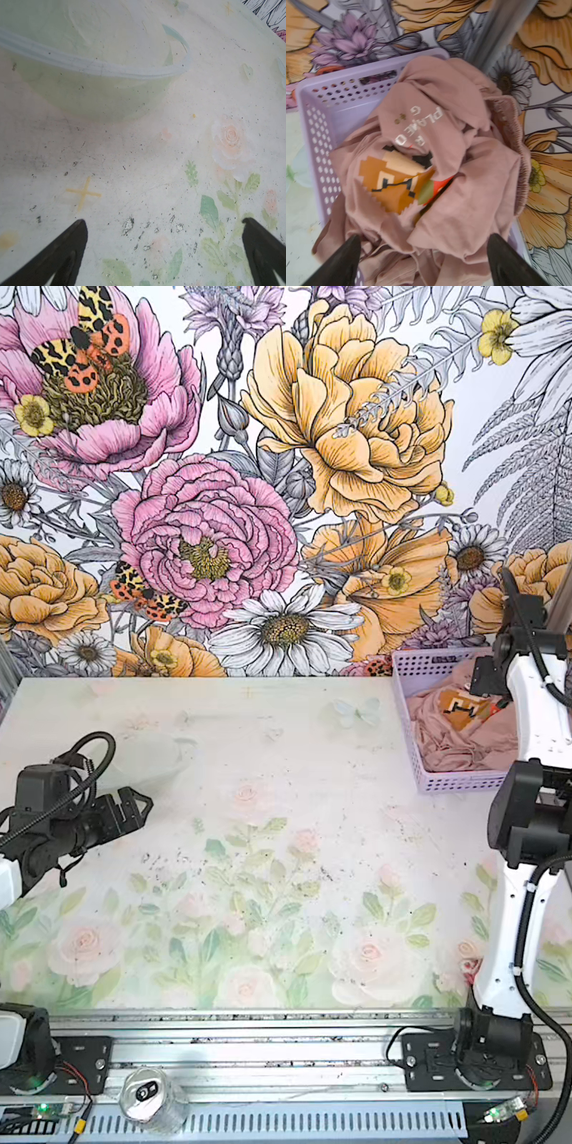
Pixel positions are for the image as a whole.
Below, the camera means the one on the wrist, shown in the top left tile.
Lining the jaws up with the pale green translucent bowl located at (91, 94) requires a translation of 3 inches left and 2 inches up.
From the viewpoint of this photo, the pale green translucent bowl located at (91, 94) is 7 inches away.
